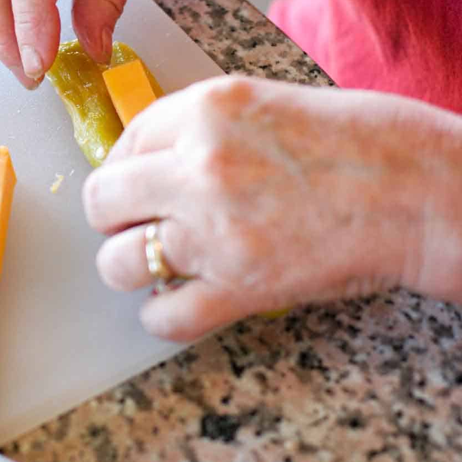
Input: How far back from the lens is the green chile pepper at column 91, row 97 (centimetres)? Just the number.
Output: 52.9
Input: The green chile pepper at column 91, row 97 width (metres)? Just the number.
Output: 0.043
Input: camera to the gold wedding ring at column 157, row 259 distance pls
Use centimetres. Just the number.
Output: 45.5
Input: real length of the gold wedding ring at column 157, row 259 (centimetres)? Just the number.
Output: 2.0
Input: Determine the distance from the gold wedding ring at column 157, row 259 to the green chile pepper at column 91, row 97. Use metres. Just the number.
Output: 0.091
